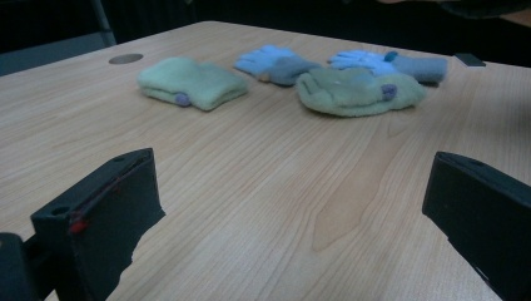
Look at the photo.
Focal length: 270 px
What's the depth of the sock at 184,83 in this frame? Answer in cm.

28.1 centimeters.

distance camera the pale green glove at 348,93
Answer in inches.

It's about 9.5 inches away.

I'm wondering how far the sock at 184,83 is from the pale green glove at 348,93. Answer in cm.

My estimate is 16.3 centimeters.

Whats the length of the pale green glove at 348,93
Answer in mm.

Probably 119 millimeters.

